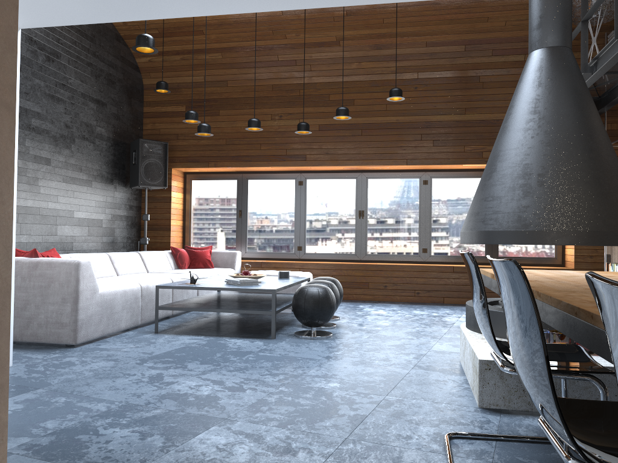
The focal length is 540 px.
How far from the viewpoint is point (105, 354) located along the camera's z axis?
12.9 ft

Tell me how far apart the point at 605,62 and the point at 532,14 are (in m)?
1.92

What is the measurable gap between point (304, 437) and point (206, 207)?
22.1 ft

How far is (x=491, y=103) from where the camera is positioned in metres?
7.45

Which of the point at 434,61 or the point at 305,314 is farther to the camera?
the point at 434,61

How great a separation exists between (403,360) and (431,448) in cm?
167

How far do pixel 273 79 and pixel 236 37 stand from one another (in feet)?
2.66

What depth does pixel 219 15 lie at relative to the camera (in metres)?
7.27

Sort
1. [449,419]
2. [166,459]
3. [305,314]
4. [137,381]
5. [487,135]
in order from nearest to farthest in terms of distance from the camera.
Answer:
[166,459]
[449,419]
[137,381]
[305,314]
[487,135]

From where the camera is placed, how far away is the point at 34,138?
6038 millimetres

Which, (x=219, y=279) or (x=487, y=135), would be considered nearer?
(x=219, y=279)

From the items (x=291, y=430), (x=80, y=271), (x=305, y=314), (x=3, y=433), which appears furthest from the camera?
(x=305, y=314)

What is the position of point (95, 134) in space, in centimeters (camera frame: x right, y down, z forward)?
(-287, -130, 719)

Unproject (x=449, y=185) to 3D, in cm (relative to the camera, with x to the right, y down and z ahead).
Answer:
(210, -66, 800)

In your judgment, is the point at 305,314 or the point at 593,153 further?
the point at 305,314

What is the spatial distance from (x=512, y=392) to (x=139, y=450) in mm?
1833

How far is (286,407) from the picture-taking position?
274 centimetres

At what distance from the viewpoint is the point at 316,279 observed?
5.80m

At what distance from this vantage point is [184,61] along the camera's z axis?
811cm

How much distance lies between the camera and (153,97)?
843 centimetres

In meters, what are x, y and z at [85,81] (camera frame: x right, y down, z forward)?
(-2.91, -1.94, 6.96)

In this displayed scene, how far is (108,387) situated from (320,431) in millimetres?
1366

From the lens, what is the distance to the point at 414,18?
702 cm
